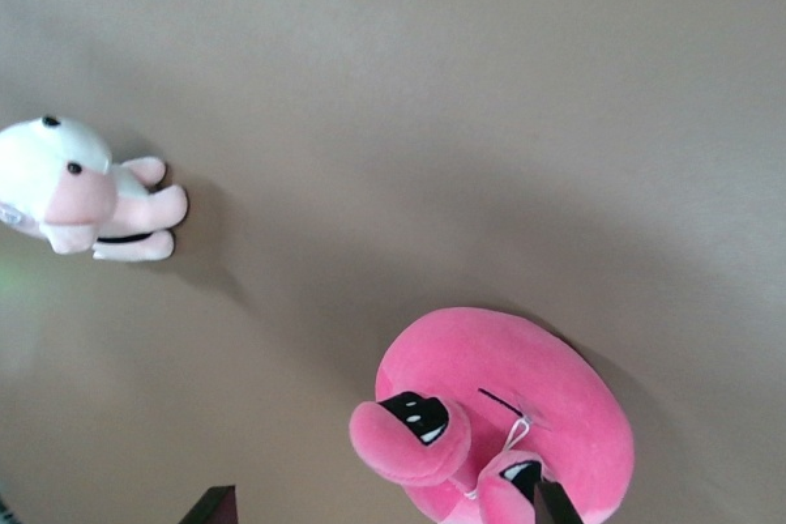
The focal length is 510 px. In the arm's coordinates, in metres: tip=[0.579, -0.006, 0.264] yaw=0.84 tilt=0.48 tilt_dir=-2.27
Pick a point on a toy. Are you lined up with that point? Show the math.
Toy: at (534, 409)
Going straight down, the gripper lands at: (520, 376)
Offset right in the picture ≈ 0.010 m
Offset up in the picture ≈ -0.016 m
Picture right, in the arm's axes = (cos(yaw), sin(yaw)) = (cos(0.84), sin(0.84)) = (0.667, 0.745)
Picture up, in the arm's axes = (-sin(yaw), cos(yaw)) = (-0.745, 0.667)
Move = offset right × picture right + offset up × picture up = 0.010 × (0.667, 0.745) + (-0.016) × (-0.745, 0.667) = (0.019, -0.003) m
Target = tip + move = (0.579, -0.006) + (0.019, -0.003) = (0.598, -0.009) m
Distance to move = √(0.019² + (-0.003)²) = 0.019 m
Lined up (within 0.02 m)? 0.019 < 0.02, so yes
